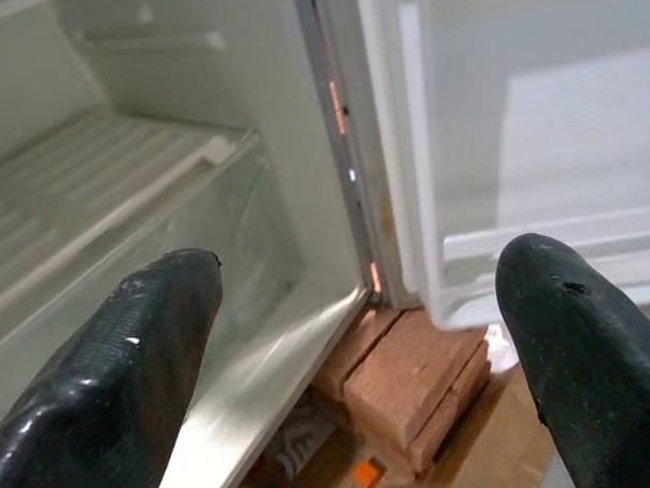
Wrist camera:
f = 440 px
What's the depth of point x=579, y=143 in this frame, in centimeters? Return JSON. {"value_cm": 41.0}
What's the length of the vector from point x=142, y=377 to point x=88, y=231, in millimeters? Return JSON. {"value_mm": 369}
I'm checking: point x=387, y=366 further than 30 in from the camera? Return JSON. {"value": false}
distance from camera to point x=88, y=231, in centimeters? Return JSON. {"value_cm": 38.3}
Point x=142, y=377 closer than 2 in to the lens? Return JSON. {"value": false}
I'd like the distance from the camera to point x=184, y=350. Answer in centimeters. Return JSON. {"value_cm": 7.8}
